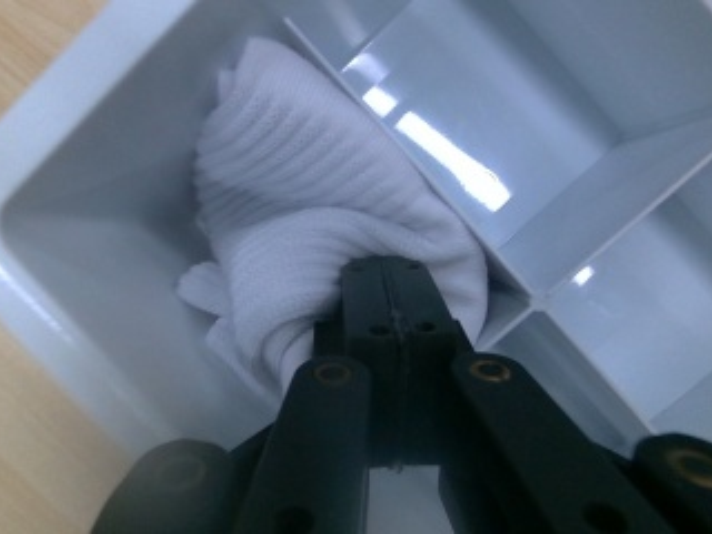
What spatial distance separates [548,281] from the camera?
0.102m

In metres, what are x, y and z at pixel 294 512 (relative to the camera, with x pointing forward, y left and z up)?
(0.047, 0.006, -0.024)

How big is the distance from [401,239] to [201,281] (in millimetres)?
46

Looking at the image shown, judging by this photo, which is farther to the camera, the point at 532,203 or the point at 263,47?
the point at 532,203

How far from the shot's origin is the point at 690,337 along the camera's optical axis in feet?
0.495

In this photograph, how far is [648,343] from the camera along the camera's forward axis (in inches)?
5.95

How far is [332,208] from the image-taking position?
3.45 inches

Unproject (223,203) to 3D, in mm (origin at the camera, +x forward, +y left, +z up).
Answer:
(99, 27, 13)

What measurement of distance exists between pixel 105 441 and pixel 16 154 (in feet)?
0.407

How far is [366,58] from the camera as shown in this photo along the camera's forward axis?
14.2 centimetres

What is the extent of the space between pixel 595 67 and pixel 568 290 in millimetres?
63

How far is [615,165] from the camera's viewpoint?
0.424 ft

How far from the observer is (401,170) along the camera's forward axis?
0.085 m

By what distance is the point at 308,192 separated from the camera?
87mm

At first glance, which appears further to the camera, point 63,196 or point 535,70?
point 535,70

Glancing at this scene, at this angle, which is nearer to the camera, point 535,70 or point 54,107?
point 54,107
